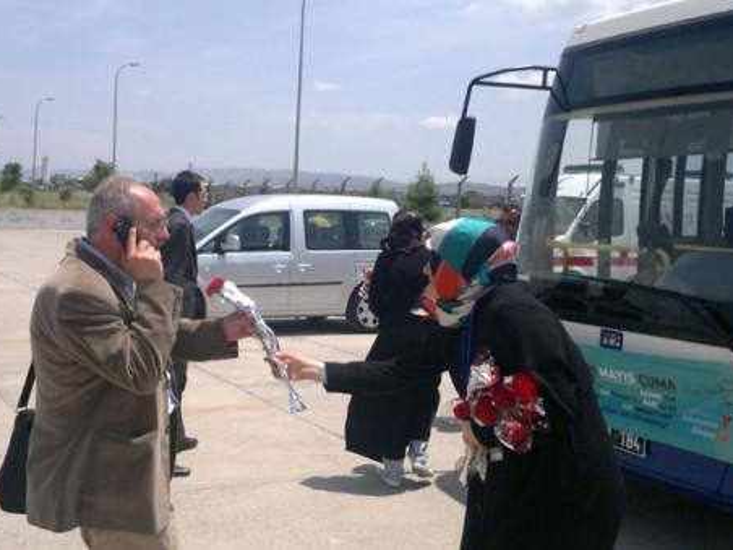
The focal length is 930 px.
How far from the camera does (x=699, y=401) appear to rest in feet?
15.1

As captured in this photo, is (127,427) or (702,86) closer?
(127,427)

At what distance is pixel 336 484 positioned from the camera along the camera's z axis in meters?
6.15

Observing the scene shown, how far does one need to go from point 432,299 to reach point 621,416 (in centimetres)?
221

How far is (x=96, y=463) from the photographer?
9.16 ft

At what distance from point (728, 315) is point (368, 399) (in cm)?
237

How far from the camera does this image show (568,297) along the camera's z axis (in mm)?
5452

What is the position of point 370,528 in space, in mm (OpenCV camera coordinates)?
(23, 1449, 5340)

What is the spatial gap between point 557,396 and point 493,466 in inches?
12.9

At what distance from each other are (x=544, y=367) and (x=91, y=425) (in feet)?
4.46

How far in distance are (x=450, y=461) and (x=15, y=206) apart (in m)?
50.0

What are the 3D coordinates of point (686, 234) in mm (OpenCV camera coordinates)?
(1778, -225, 5191)

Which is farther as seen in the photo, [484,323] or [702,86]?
[702,86]

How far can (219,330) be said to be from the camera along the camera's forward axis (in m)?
3.34

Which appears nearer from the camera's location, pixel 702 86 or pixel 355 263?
pixel 702 86

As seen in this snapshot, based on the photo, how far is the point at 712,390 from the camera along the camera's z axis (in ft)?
14.9

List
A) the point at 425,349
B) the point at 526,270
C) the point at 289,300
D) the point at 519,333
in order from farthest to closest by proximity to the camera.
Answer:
1. the point at 289,300
2. the point at 526,270
3. the point at 425,349
4. the point at 519,333

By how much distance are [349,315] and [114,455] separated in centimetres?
1033

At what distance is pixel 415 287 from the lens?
5815mm

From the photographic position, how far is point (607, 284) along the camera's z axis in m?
5.29

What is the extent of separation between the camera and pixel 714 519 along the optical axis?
5820mm

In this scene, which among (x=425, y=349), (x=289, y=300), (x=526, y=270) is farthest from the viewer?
(x=289, y=300)

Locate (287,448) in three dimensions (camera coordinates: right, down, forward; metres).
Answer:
(-0.59, 1.29, 6.94)
